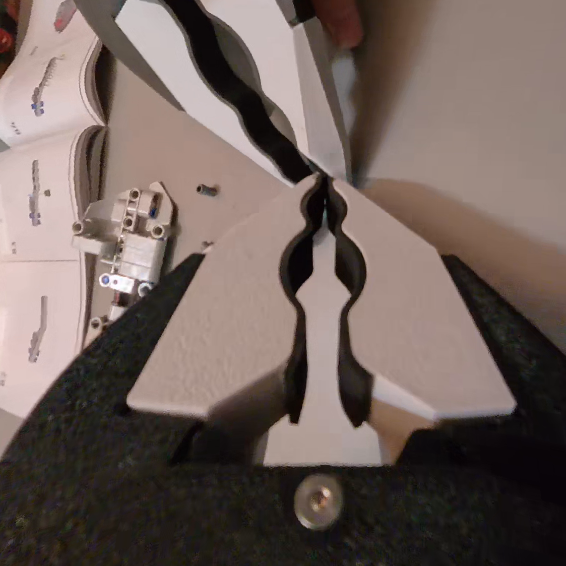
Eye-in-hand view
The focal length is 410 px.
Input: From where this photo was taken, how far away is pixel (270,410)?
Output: It's roughly 8 centimeters from the lens.
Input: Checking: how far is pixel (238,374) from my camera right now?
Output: Depth: 7 centimeters.
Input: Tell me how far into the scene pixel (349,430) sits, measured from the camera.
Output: It's roughly 17 centimeters from the lens.
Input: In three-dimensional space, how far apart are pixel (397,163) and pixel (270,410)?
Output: approx 11 centimeters
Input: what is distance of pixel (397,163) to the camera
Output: Its depth is about 15 centimeters.
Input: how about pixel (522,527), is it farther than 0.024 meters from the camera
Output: Yep.
